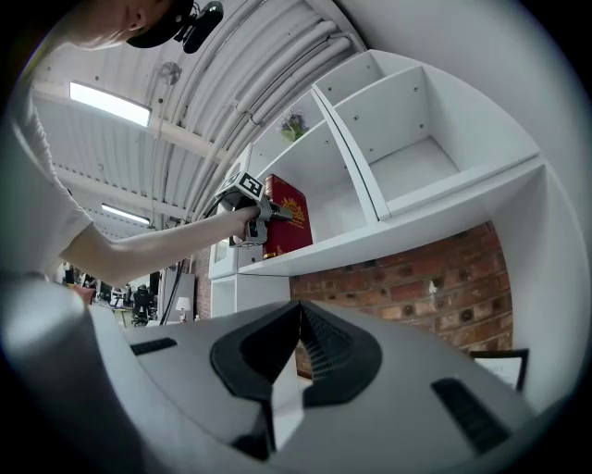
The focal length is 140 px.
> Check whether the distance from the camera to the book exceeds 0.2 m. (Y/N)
Y
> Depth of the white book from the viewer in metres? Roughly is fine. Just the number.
not in this picture
